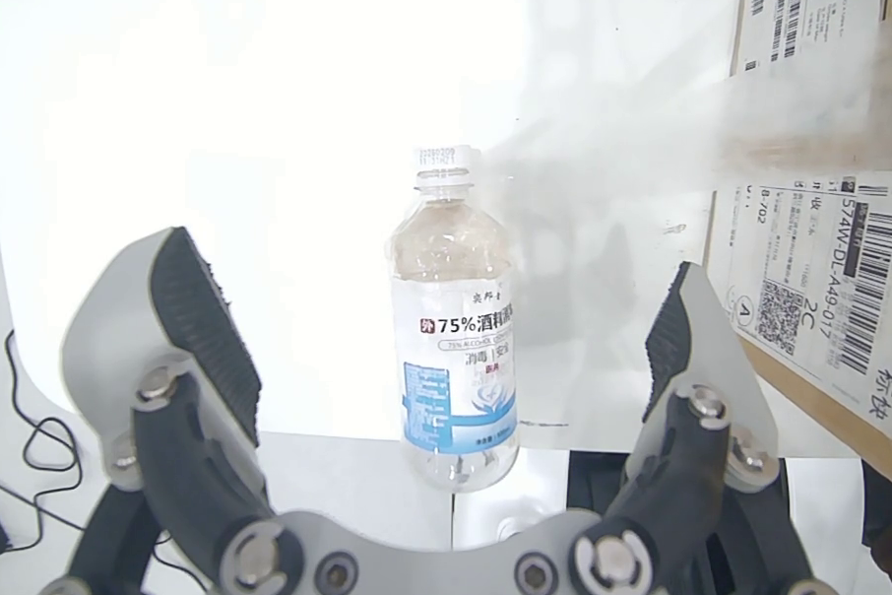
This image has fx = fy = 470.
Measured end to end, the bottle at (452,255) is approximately 171 mm.
